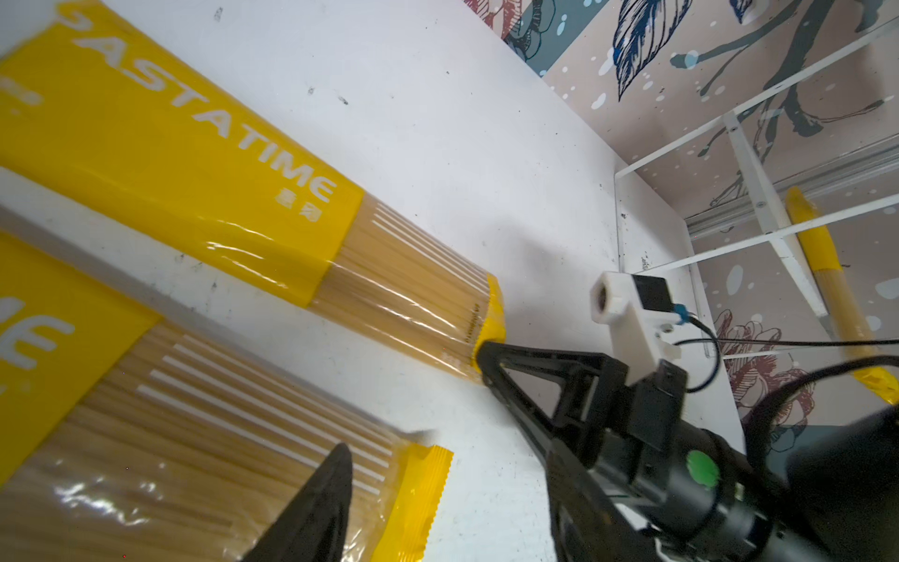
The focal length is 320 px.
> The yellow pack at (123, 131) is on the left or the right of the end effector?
left
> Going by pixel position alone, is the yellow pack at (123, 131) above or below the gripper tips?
above
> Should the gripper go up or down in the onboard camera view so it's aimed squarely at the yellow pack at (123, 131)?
up
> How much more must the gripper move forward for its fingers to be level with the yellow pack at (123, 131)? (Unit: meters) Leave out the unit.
0.086
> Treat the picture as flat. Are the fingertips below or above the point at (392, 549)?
above
